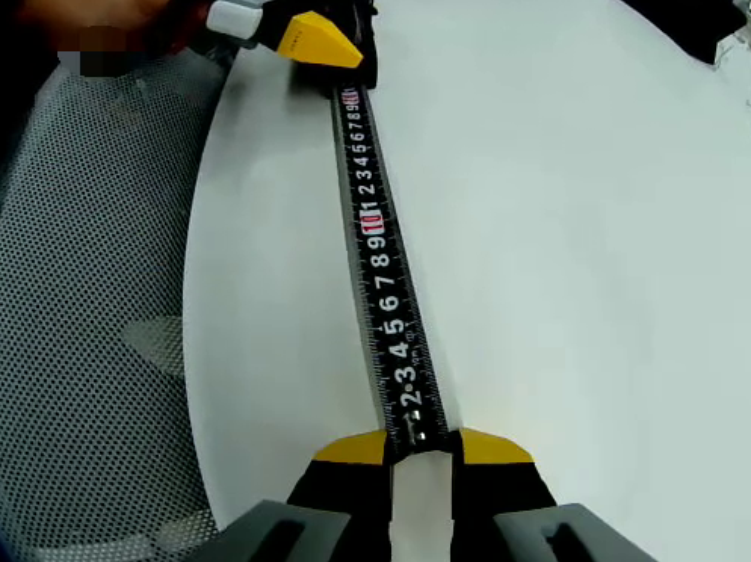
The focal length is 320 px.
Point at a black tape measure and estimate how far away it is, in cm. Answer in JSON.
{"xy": [395, 340], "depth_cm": 12.0}
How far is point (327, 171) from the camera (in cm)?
17.2
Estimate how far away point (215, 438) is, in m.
0.124
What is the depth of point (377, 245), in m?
0.135
